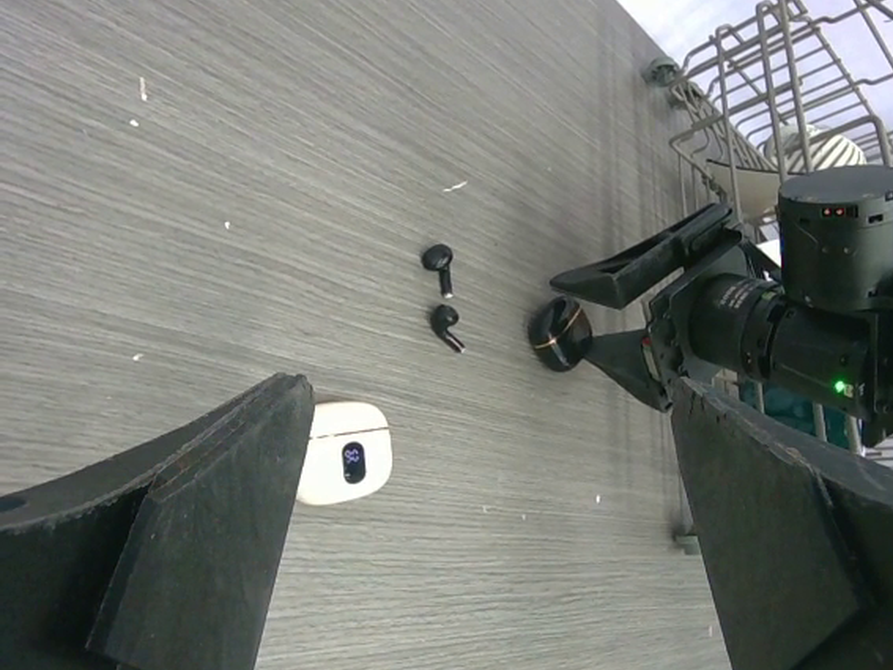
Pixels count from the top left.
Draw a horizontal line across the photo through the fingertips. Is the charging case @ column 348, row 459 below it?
Yes.
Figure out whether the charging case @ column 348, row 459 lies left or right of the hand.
For alignment with the charging case, the direction of travel is left.
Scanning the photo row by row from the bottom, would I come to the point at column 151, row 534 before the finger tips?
Yes.
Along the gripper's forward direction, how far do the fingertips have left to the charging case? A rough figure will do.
In the pointing direction, the distance still to close between the jaws and the charging case is 5 cm.
